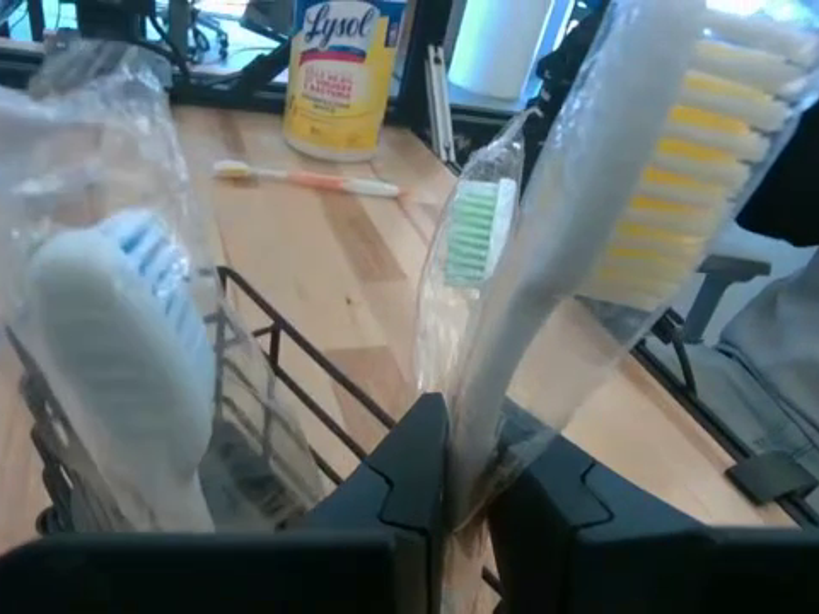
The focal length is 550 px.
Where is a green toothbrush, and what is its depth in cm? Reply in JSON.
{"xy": [485, 198], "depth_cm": 14.4}
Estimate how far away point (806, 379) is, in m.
0.65
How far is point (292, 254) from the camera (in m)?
0.42
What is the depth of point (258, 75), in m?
0.65
